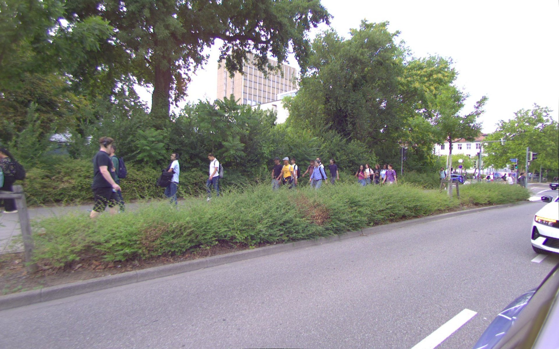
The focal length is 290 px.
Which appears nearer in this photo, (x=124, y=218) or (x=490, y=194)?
(x=124, y=218)

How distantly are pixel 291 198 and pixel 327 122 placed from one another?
55.5 ft

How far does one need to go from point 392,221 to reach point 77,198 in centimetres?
734

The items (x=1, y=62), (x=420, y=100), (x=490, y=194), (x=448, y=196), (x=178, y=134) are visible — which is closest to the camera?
(x=1, y=62)

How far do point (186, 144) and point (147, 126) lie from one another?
5.39ft

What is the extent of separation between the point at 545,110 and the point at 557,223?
5552 centimetres

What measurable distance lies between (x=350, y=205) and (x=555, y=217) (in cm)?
370

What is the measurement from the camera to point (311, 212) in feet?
21.5

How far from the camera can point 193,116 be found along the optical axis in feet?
41.2

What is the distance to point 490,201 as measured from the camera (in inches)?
530

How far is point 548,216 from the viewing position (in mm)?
5304

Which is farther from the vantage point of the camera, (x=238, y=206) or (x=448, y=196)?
(x=448, y=196)

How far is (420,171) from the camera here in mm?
23550

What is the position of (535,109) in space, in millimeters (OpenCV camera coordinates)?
(41892, -9529, 46584)

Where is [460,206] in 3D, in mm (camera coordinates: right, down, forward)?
(7450, 1380, 11686)

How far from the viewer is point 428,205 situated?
30.8ft

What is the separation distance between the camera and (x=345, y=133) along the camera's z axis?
21678mm

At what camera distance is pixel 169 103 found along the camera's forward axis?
46.6 ft

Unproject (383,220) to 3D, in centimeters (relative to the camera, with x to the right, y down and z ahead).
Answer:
(296, 131, 792)

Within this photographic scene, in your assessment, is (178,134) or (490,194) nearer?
(178,134)

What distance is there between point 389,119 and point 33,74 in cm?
1904

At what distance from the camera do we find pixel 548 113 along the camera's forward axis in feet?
150

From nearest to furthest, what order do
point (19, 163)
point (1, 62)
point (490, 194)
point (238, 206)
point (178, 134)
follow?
1. point (1, 62)
2. point (238, 206)
3. point (19, 163)
4. point (178, 134)
5. point (490, 194)
